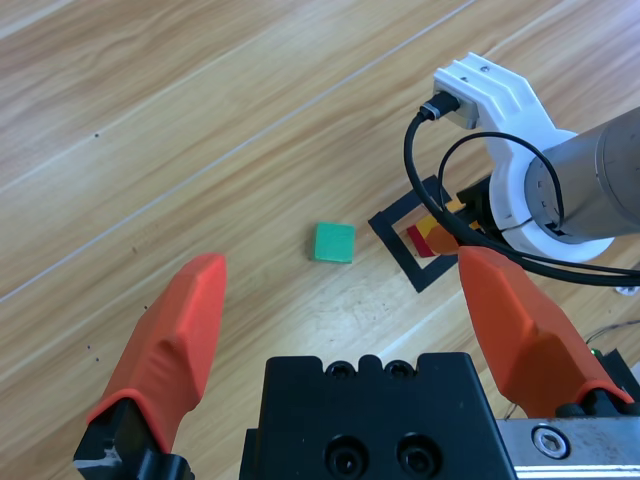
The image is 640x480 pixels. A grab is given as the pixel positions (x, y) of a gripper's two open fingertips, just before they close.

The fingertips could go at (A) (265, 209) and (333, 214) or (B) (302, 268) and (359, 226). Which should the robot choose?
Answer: B

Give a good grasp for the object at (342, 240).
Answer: [[302, 242], [357, 248]]

